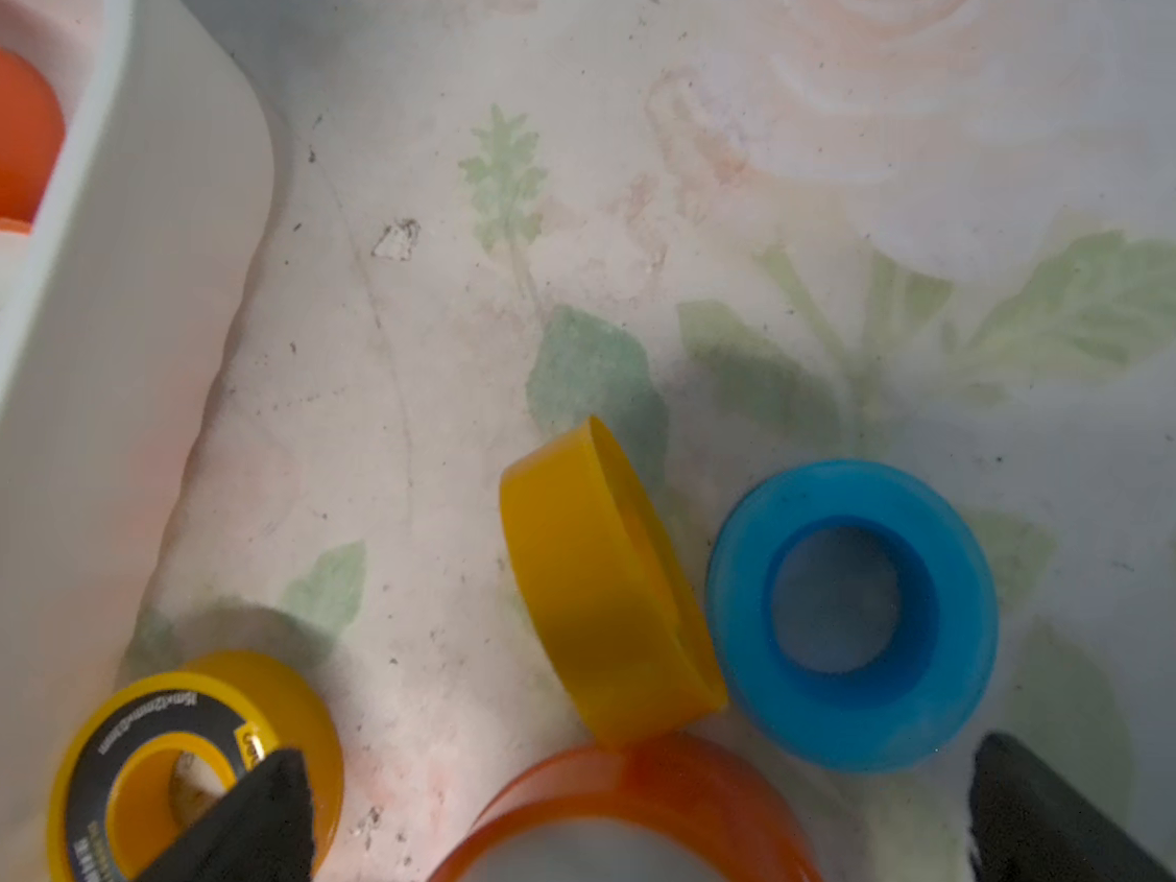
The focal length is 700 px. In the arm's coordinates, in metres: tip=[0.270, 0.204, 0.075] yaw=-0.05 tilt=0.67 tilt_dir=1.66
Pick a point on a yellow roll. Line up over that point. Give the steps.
Yellow roll: at (608, 595)
Spot straight below the gripper: (640, 721)
Offset right in the picture ≈ -0.004 m
Offset up in the picture ≈ 0.020 m
Picture right, in the arm's axes = (cos(yaw), sin(yaw)) = (cos(-0.05), sin(-0.05)) = (0.999, -0.050)
Picture up, in the arm's axes = (-sin(yaw), cos(yaw)) = (0.050, 0.999)
Move = offset right × picture right + offset up × picture up = -0.004 × (0.999, -0.050) + 0.020 × (0.050, 0.999) = (-0.003, 0.020) m
New position = tip + move = (0.270, 0.204) + (-0.003, 0.020) = (0.267, 0.224) m
Distance to move = √((-0.003)² + 0.020²) = 0.02022 m
Already lined up (within 0.02 m)? 0.02022 ≥ 0.02, so no
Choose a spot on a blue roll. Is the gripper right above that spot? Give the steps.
Blue roll: at (873, 717)
Spot straight below the gripper: (640, 721)
Offset right in the picture ≈ 0.043 m
Offset up in the picture ≈ -0.004 m
Picture right, in the arm's axes = (cos(yaw), sin(yaw)) = (cos(-0.05), sin(-0.05)) = (0.999, -0.050)
Picture up, in the arm's axes = (-sin(yaw), cos(yaw)) = (0.050, 0.999)
Move = offset right × picture right + offset up × picture up = 0.043 × (0.999, -0.050) + (-0.004) × (0.050, 0.999) = (0.043, -0.006) m
New position = tip + move = (0.270, 0.204) + (0.043, -0.006) = (0.313, 0.198) m
Distance to move = √(0.043² + (-0.006)²) = 0.043 m
Lined up (within 0.02 m)? 0.043 ≥ 0.02, so no
